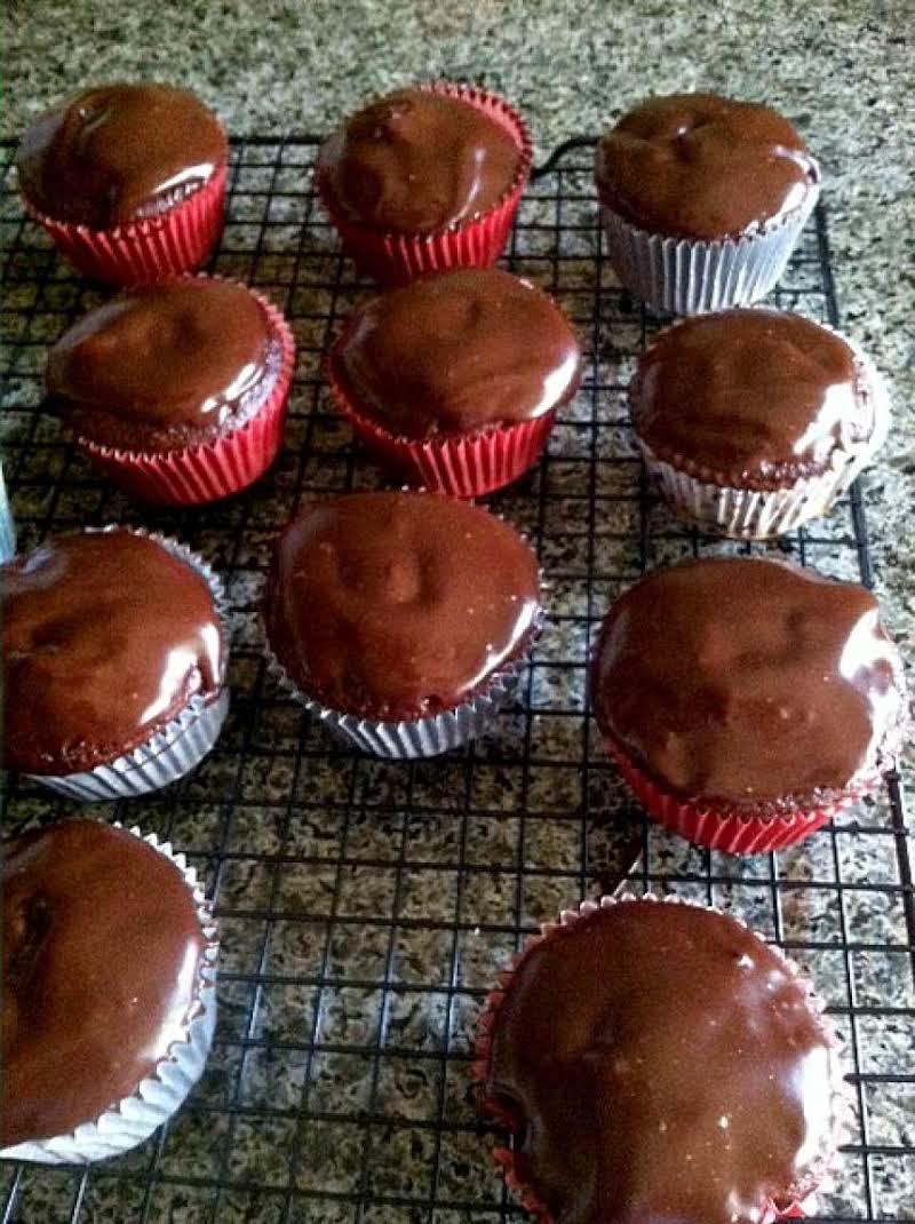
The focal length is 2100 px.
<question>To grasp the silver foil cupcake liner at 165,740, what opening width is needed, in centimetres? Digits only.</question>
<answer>6</answer>
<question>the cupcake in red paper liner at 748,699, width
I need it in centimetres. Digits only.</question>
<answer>7</answer>
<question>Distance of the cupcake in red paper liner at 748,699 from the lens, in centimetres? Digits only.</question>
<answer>46</answer>
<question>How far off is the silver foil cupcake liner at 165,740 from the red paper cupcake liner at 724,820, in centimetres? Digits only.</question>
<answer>13</answer>
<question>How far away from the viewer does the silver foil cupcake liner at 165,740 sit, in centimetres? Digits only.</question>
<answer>48</answer>
